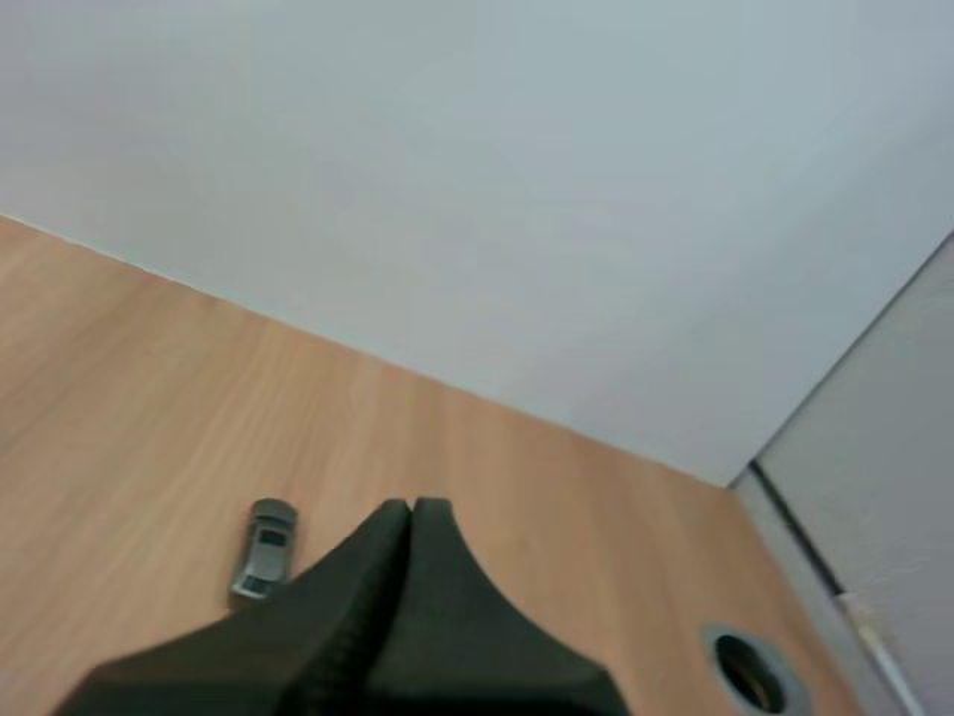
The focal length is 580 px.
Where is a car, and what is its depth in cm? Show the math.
Location: (263, 570)
Edges: (243, 545), (292, 558)
Size in pixels = sqrt((292 - 243)**2 + (558 - 545)**2) = 51 px
Physical size ~ 2.5 cm
Distance from the camera = focal length * physical size / size in pixels = 580 * 2.5 / 51 = 28.4 cm
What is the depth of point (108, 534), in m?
0.28
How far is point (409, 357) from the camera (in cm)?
51.5
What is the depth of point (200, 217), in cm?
44.5
